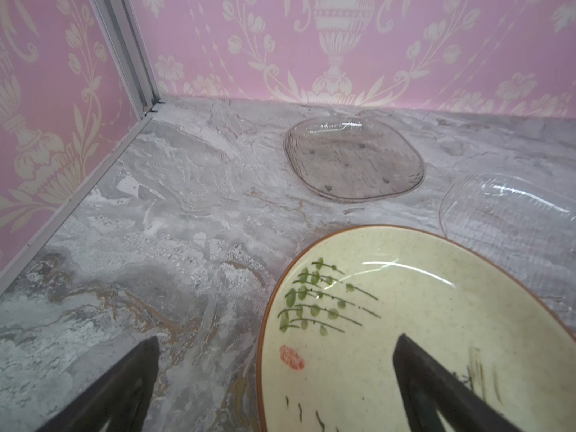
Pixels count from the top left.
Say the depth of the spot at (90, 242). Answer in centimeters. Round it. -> Approx. 20 centimeters
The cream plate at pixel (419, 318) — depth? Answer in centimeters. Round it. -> Approx. 17 centimeters
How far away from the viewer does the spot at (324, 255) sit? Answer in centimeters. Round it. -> Approx. 18 centimeters
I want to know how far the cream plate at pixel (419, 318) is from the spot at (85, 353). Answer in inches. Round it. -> Approx. 9 inches
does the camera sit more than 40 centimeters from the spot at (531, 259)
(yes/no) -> No
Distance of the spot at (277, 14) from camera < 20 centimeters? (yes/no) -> No
